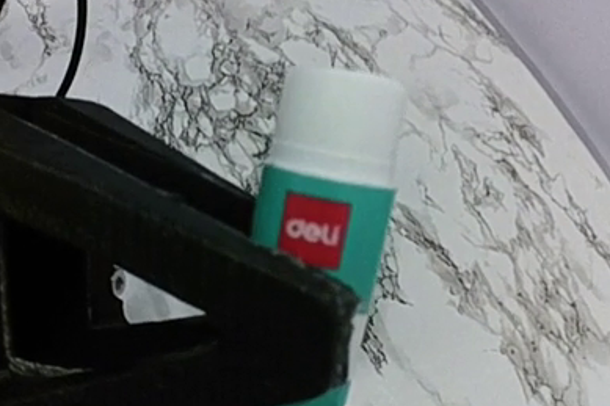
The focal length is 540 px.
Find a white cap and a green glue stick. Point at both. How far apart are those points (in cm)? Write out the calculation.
White cap: pixel (341, 115), depth ≈ 6.8 cm
Green glue stick: pixel (326, 196), depth ≈ 6.9 cm
Gap across the image ≈ 1.1 cm
Depth gap = 6.9 - 6.8 = 0.1 cm
Distance = sqrt(gap across the image^2 + depth gap^2) = sqrt(1.1^2 + 0.1^2) = 1.1 cm
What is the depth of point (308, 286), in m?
0.066
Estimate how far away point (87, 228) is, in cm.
6.7
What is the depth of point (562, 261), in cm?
42.8
